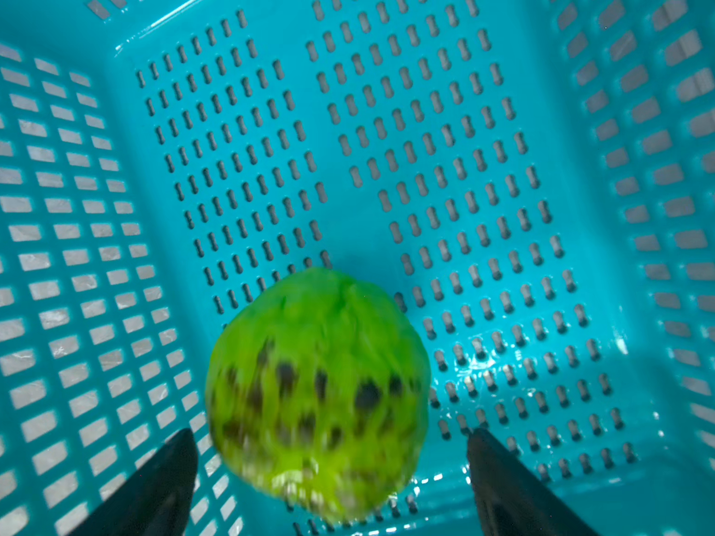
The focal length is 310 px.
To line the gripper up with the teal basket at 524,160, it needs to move 3.4 in to the right.
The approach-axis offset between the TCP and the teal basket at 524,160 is 3.1 in.
